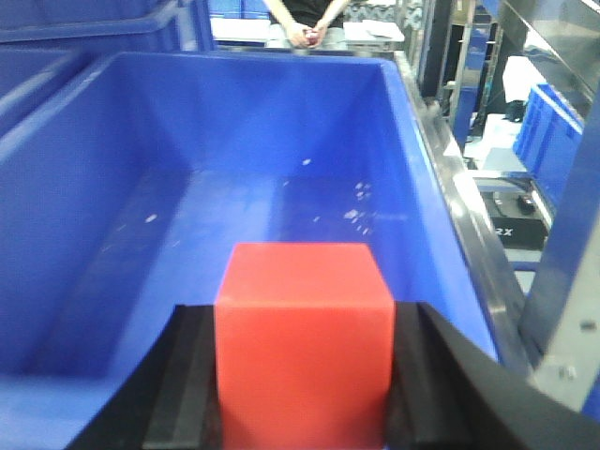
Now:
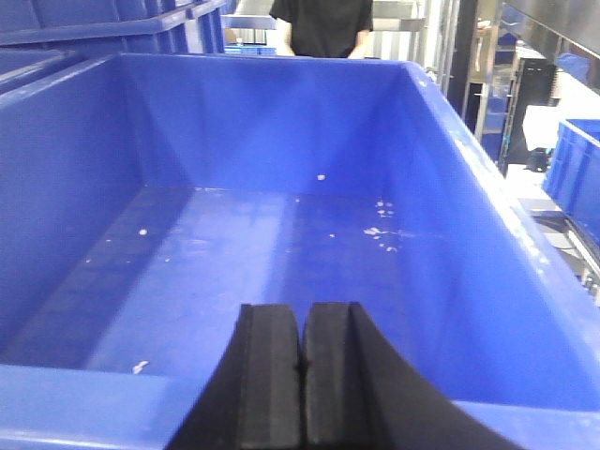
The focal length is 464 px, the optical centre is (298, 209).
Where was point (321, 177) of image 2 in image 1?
[306, 162]
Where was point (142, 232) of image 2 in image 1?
[150, 218]
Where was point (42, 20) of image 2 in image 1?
[46, 17]
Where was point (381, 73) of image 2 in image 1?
[360, 72]
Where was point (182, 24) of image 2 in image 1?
[174, 17]
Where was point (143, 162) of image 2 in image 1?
[145, 149]
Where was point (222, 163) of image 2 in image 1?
[217, 149]
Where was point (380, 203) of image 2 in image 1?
[359, 185]
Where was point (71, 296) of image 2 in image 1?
[98, 281]
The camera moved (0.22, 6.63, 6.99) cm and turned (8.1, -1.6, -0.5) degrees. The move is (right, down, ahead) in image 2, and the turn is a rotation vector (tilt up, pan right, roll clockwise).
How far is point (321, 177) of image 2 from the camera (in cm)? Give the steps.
Match in image 1: (306, 162)
Lens distortion: small
With the camera's turn undone = (306, 162) rotated by (-8.1, 1.6, 0.5) degrees = (319, 228)
Shift in y = 228 - 177 = 51 px
Pixels from centre = 228 - 209 = 19 px
Depth = (focal length × move down - pixels from centre × move ahead) / shift = (464 × 6.63 - 19 × 6.99) / 51 = (3076.32 - 132.81) / 51 = 2943.51 / 51 = 57.7 cm
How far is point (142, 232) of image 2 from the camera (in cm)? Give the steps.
Match in image 1: (150, 218)
Lens distortion: small
With the camera's turn undone = (150, 218) rotated by (-8.1, 1.6, 0.5) degrees = (162, 283)
Shift in y = 283 - 232 = 51 px
Pixels from centre = 283 - 209 = 74 px
Depth = (focal length × move down - pixels from centre × move ahead) / shift = (464 × 6.63 - 74 × 6.99) / 51 = (3076.32 - 517.26) / 51 = 2559.06 / 51 = 50.2 cm
